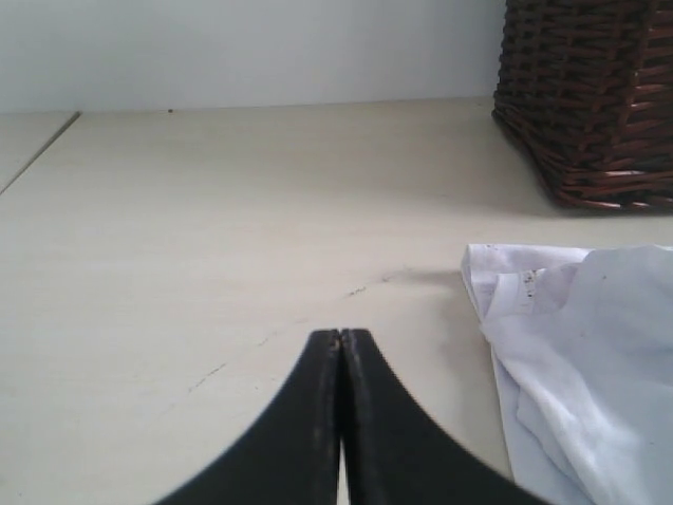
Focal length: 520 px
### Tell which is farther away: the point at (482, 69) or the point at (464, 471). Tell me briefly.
That would be the point at (482, 69).

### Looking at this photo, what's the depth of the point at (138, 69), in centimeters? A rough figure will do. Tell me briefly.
I'd say 65 centimeters.

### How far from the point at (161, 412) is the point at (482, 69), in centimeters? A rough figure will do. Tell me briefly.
55 centimeters

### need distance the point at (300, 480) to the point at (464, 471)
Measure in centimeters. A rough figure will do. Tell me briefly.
About 2 centimeters.

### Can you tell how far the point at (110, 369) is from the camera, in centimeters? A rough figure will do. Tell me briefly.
About 32 centimeters.

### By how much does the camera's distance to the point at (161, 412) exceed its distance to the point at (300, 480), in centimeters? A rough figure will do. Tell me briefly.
Looks like 23 centimeters.

